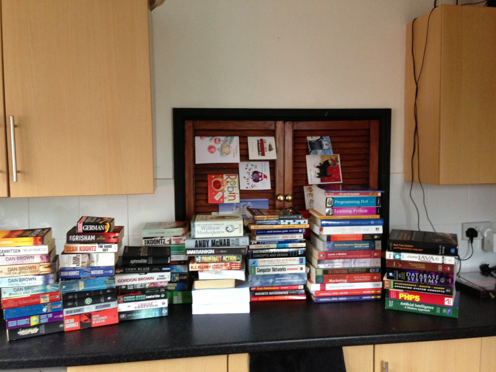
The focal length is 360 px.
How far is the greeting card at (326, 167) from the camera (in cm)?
181.5
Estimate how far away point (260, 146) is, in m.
1.768
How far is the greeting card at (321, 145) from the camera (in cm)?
181.0
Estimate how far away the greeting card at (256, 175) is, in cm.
177.3
